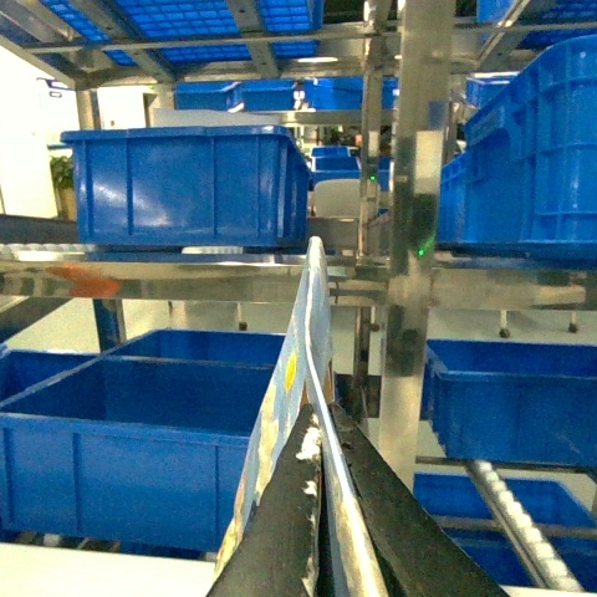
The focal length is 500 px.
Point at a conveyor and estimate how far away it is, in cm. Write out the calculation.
Position in the image: (511, 510)
Edge pixels: (508, 538), (532, 521)
Apparent size = √((532 - 508)² + (538 - 521)²) = 29 px
Real size ≈ 4.4 cm
Depth = focal length · real size / apparent size = 500 · 4.4 / 29 = 75.9 cm
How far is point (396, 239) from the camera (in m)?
0.44
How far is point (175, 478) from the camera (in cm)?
64.6
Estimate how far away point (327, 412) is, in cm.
9.1
